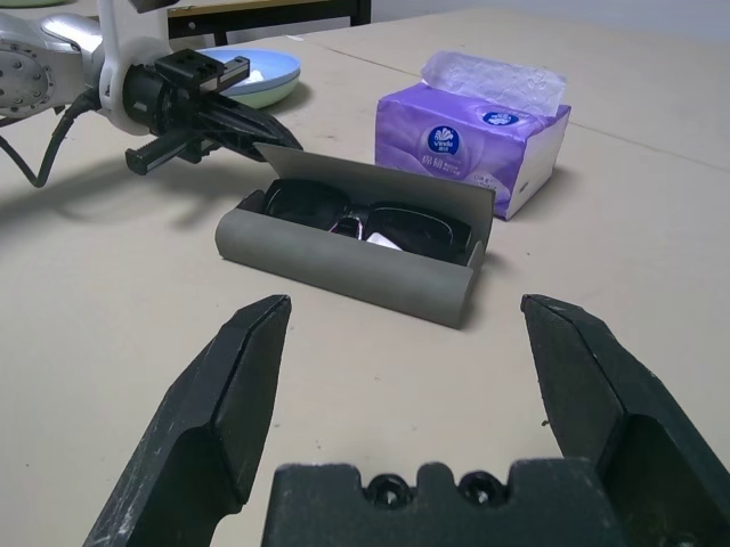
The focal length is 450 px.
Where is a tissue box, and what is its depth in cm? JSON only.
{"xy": [435, 131], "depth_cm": 32.8}
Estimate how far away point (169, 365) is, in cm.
21.8
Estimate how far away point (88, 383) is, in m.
0.21
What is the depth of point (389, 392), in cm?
21.1
